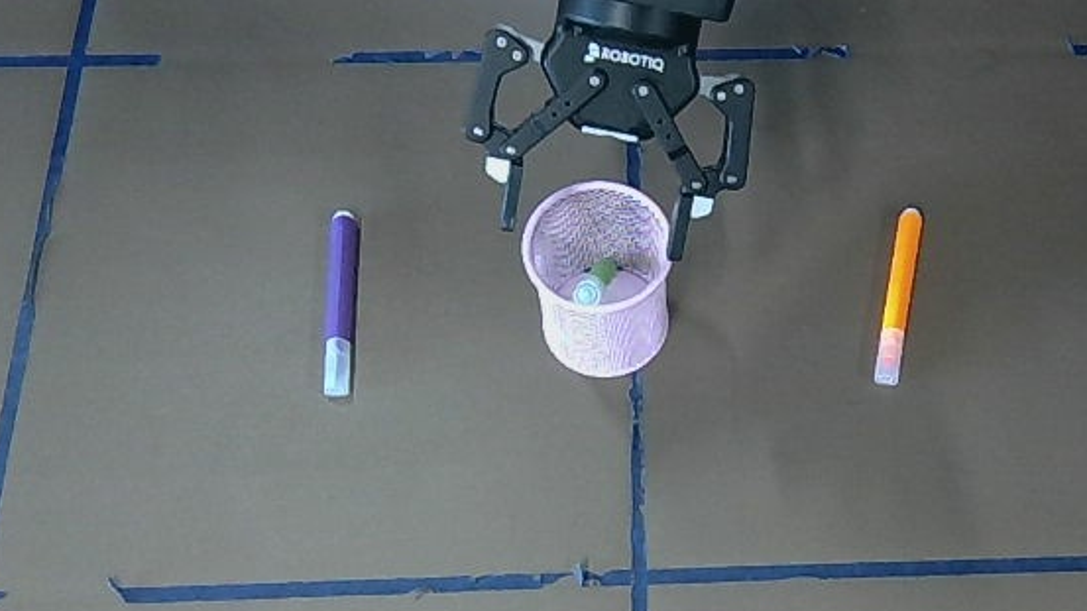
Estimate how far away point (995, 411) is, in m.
0.890
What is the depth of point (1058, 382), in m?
0.907
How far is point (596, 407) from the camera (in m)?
0.881
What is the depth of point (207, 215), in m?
0.925
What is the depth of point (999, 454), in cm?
88.2
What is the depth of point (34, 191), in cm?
92.6
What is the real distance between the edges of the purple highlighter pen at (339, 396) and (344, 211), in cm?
13.3
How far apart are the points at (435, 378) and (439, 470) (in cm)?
6.5
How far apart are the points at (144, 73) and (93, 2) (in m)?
0.079
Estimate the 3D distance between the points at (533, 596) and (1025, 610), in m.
0.303
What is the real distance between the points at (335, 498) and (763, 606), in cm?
27.6
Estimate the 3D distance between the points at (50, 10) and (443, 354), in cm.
41.0
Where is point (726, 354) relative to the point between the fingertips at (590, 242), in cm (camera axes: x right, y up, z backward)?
7.4, -5.5, -15.0
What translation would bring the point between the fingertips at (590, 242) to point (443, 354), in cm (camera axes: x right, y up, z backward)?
-11.2, -5.5, -14.4
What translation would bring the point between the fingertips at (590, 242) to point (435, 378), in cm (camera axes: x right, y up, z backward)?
-11.6, -7.0, -14.1
